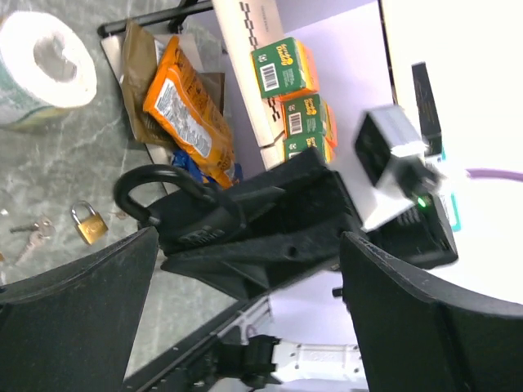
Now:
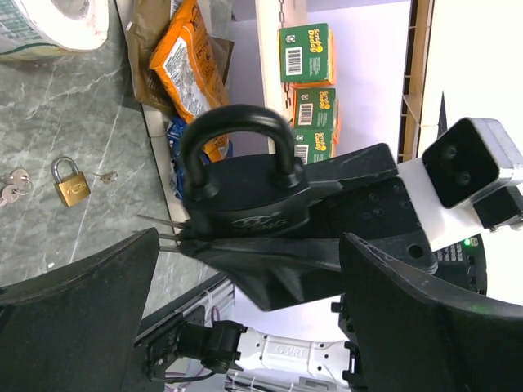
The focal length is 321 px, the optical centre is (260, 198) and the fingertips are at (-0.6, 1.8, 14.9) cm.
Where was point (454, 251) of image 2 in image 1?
[412, 215]
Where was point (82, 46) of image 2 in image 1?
[75, 103]
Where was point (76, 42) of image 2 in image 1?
[69, 101]
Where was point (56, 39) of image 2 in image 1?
[51, 102]
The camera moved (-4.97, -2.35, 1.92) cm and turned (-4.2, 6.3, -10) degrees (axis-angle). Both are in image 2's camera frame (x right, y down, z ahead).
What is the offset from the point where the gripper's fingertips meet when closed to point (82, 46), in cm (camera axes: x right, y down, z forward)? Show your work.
Same point in image 1: (75, 103)
Lens distortion: small
With the camera's turn undone = (75, 103) rotated by (4.2, -6.3, 10) degrees = (42, 31)
Disparity in x = 42 − 82 = -40 px
Pixels from centre = 42 − 260 = -218 px
Depth = (focal length × move right − pixels from centre × move ahead) ÷ disparity = (321 × (-4.97) − (-218) × 1.92) ÷ (-40) = (-1595.37 − (-418.56)) ÷ (-40) = -1176.81 ÷ (-40) = 29.4 cm
Right of the camera ≈ -16.5 cm
Down from the camera ≈ -14.2 cm
From the fingertips = (right, down, depth) − fingertips = (-16.5, -14.2, 29.4) − (-0.6, 1.8, 14.9) = (-15.9, -16.0, 14.5) cm
Would closing now pinch that exact spot? no
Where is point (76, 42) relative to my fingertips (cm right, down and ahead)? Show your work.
Same point in image 1: (69, 101)
Lens distortion: small
With the camera's turn undone = (69, 101) rotated by (4.2, -6.3, 10) degrees = (36, 28)
Disparity in x = 36 − 76 = -40 px
Pixels from centre = 36 − 260 = -224 px
Depth = (focal length × move right − pixels from centre × move ahead) ÷ disparity = (321 × (-4.97) − (-224) × 1.92) ÷ (-40) = (-1595.37 − (-430.08)) ÷ (-40) = -1165.29 ÷ (-40) = 29.1 cm
Right of the camera ≈ -16.9 cm
Down from the camera ≈ -14.3 cm
From the fingertips = (right, down, depth) − fingertips = (-16.9, -14.3, 29.1) − (-0.6, 1.8, 14.9) = (-16.3, -16.1, 14.2) cm
Would closing now pinch that exact spot? no
